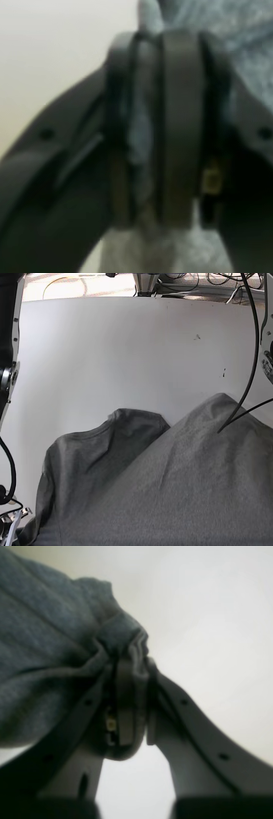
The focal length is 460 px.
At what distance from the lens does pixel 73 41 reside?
1.870 feet

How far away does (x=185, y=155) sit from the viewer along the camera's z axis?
9.6cm

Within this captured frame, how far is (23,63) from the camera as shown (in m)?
0.594

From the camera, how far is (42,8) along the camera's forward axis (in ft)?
1.750
